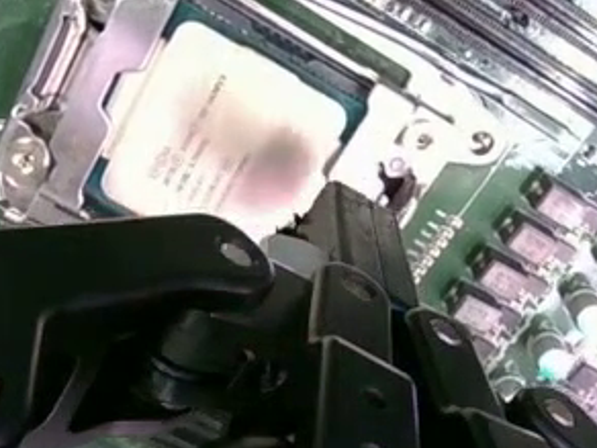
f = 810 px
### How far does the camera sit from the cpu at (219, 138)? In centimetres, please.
16.8 cm

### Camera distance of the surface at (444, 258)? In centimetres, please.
18.8 cm

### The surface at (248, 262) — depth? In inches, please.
4.5 in

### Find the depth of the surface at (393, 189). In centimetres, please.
18.0 cm

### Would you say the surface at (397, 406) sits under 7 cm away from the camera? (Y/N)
N

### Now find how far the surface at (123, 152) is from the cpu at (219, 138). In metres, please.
0.021 m

